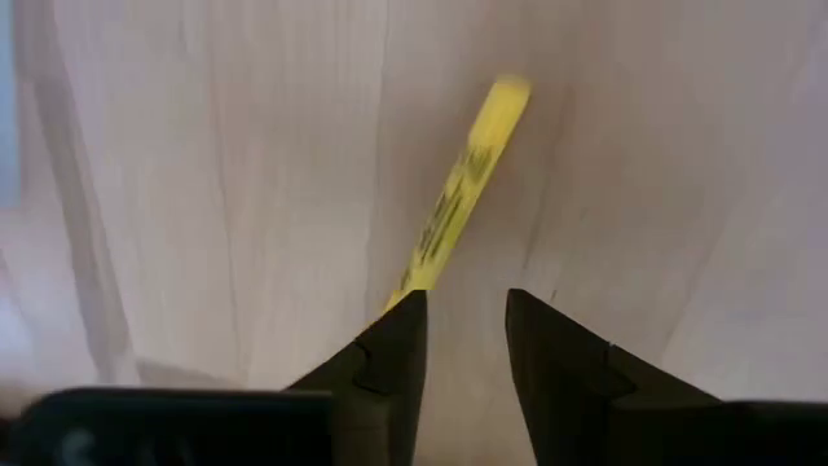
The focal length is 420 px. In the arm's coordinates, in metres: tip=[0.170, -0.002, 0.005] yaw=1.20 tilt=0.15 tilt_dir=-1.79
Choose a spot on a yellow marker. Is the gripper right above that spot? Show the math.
Yellow marker: at (456, 194)
Where the gripper would land: (461, 273)
Error right in the image ≈ -0.003 m
Error up in the image ≈ 0.026 m
Image right, in the arm's axes = (cos(yaw), sin(yaw)) = (cos(1.20), sin(1.20)) = (0.362, 0.932)
Image up, in the arm's axes = (-sin(yaw), cos(yaw)) = (-0.932, 0.362)
Move = error right · image right + error up · image up = -0.003 · (0.362, 0.932) + 0.026 · (-0.932, 0.362) = (-0.025, 0.007) m
New position = tip + move = (0.170, -0.002) + (-0.025, 0.007) = (0.145, 0.005) m
Distance to move = √((-0.025)² + 0.007²) = 0.026 m
Lined up (within 0.02 m)? 0.026 ≥ 0.02, so no
